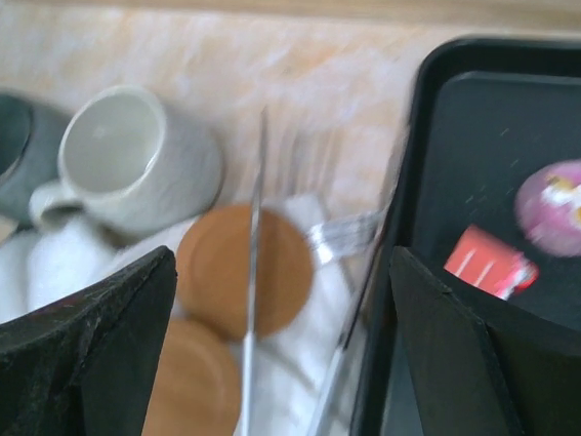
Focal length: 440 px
gripper lateral delta to the black tray @ (522,102) (millimetres): 160 right
approach-axis distance from the fingertips to the black tray @ (522,102) (millimetres): 164
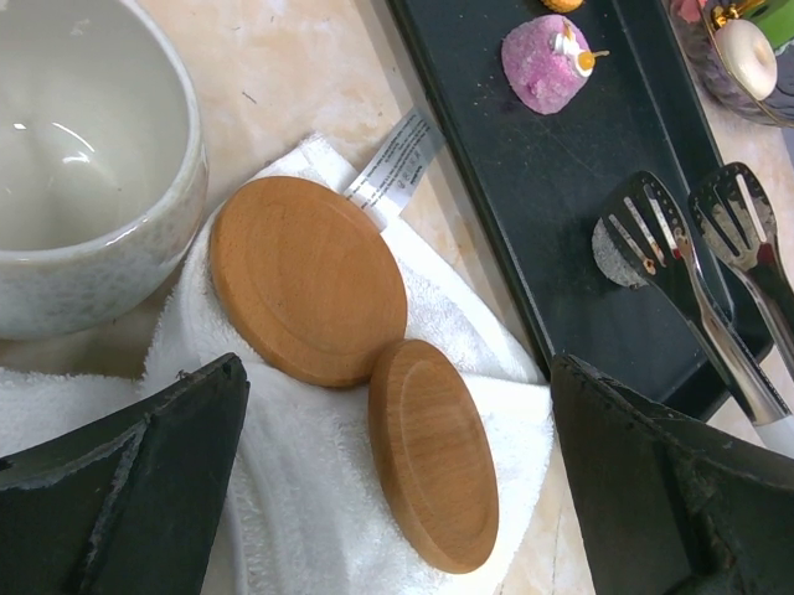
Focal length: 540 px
gripper lateral delta to the black tray @ (544,164) (millimetres): 90 right
approach-axis distance from the fingertips to the black tray @ (544,164) (millimetres): 193
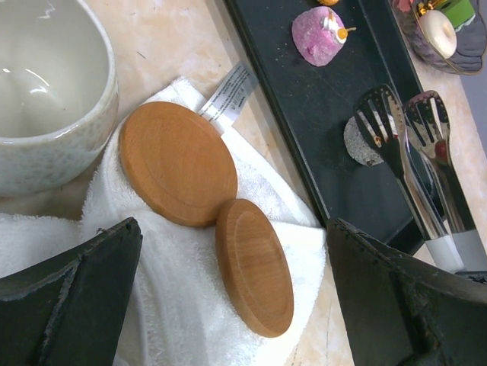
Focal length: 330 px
gripper lateral delta to the black tray @ (313,93) (millimetres): 82 right
approach-axis distance from the fingertips to the mug @ (11,76) (millimetres): 85
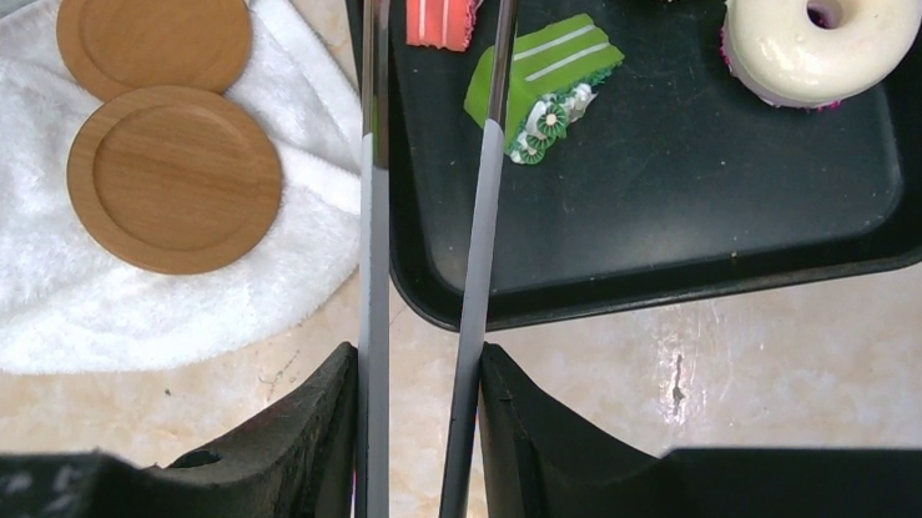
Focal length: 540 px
gripper lateral delta to the white doughnut @ (801,63) (millimetres): 147 right
approach-axis distance from the fingertips to the black tray @ (705,194) (millimetres): 107
